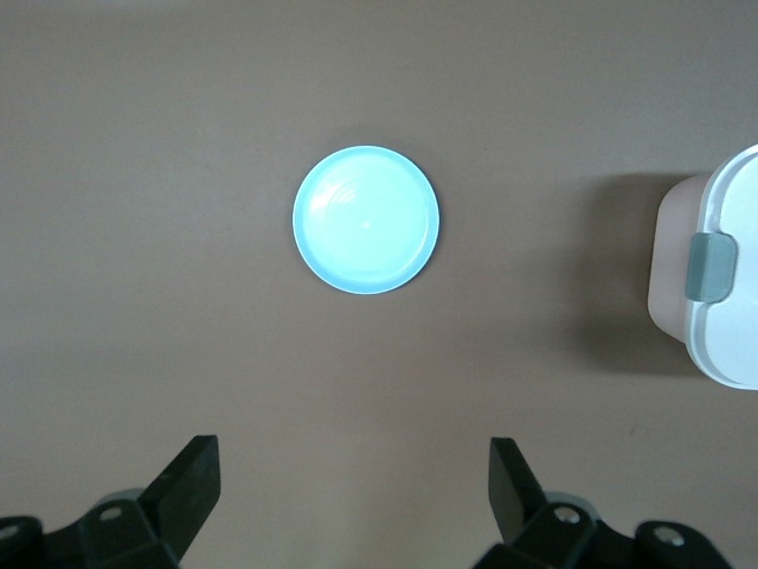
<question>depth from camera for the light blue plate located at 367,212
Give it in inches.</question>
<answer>23.1in</answer>
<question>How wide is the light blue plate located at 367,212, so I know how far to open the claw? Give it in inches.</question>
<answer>7.3in</answer>
